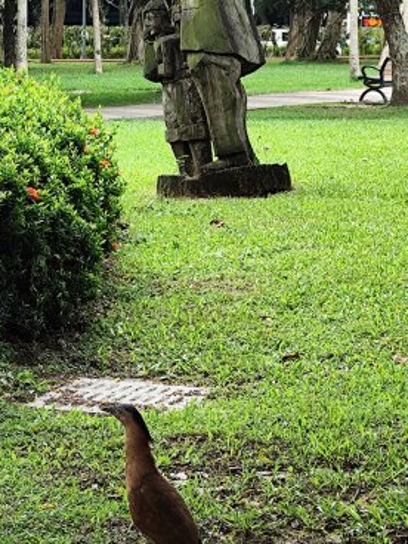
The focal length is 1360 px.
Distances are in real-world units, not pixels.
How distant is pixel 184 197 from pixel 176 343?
16.1 feet

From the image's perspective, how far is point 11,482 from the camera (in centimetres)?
474

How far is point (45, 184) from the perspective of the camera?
7.21 meters

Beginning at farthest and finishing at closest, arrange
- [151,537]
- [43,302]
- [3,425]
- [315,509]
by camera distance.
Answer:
[43,302], [3,425], [315,509], [151,537]

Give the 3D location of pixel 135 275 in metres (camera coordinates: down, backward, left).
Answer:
(0.02, -8.49, 0.43)

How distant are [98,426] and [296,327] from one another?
186 cm

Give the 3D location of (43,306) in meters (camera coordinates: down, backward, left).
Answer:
(0.18, -6.90, 0.81)

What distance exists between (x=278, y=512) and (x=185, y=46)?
729cm

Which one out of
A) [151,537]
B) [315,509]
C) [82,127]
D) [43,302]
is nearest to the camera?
[151,537]

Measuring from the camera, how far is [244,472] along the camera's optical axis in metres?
4.85

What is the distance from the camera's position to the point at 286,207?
10820 millimetres

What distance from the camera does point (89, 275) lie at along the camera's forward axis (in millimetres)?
7305

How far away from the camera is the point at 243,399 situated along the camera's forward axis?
19.0 ft

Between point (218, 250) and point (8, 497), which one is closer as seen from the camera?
point (8, 497)

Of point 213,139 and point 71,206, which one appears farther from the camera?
point 213,139

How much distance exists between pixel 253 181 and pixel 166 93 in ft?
3.54

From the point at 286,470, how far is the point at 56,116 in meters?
4.14

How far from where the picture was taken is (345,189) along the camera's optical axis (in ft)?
39.0

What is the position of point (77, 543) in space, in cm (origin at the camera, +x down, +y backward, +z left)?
(84, -423, 39)

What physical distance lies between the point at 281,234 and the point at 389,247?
90cm

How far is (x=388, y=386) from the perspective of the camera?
5862 millimetres

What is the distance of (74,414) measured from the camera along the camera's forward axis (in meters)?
5.60

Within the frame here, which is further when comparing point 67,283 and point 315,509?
point 67,283
